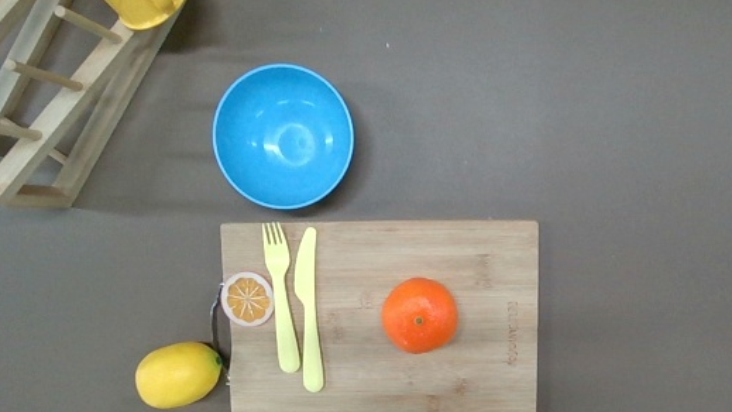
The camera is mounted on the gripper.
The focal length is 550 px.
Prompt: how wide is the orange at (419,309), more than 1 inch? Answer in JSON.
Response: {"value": true}

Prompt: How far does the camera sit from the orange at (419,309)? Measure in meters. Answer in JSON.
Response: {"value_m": 0.512}

